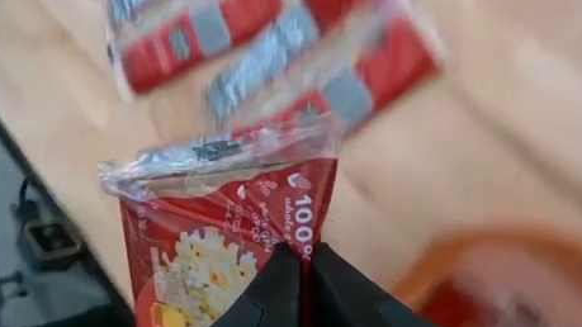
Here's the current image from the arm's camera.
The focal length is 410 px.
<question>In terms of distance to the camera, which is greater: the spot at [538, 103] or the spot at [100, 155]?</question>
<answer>The spot at [100, 155]</answer>
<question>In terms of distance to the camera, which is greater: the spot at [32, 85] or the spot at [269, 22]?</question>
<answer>The spot at [32, 85]</answer>
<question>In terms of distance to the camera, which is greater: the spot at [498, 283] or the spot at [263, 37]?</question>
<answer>The spot at [263, 37]</answer>
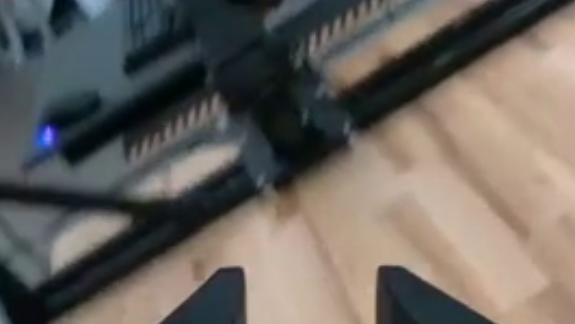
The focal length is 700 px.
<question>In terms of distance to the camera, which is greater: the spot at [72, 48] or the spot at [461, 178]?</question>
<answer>The spot at [72, 48]</answer>
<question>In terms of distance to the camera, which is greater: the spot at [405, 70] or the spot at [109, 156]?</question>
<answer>The spot at [109, 156]</answer>
